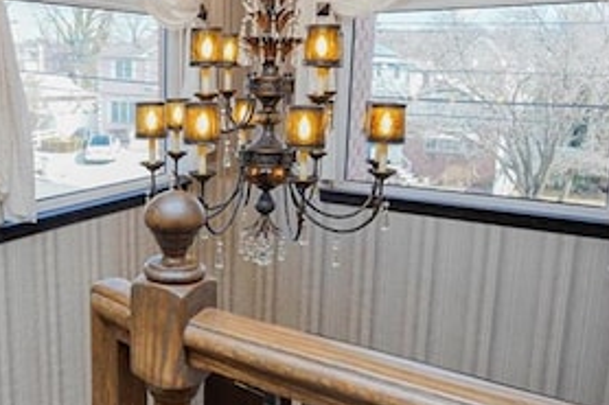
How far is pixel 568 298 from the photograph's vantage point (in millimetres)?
3584

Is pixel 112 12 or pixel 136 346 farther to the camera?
pixel 112 12

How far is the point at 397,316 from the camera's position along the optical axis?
3.97 m

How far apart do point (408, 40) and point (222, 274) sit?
6.19 feet

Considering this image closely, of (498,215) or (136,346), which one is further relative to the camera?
(498,215)

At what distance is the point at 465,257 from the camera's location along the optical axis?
3.77 meters

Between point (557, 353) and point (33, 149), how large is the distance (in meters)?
2.79

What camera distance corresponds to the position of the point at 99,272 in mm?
3489

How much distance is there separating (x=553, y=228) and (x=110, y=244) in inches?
89.1

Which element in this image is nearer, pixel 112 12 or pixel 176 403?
pixel 176 403

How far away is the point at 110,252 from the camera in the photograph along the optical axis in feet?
11.7

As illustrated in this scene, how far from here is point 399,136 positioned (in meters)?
2.14

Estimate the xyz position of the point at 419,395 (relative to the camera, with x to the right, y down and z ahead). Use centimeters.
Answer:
(10, 19, 68)

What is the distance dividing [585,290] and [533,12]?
1.38m

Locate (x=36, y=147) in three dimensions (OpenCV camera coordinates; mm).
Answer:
(-1350, -275, 3092)

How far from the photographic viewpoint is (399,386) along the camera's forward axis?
2.27 feet

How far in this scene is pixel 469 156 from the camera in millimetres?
3781

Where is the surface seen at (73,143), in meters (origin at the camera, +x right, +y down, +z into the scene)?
(-1.23, -0.31, 3.31)

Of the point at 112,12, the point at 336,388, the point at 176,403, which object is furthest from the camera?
the point at 112,12

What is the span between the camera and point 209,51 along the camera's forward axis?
2.33 m

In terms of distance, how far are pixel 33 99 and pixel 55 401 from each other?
5.25ft

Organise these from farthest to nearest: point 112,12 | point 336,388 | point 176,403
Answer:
point 112,12 > point 176,403 > point 336,388

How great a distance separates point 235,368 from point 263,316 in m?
3.76
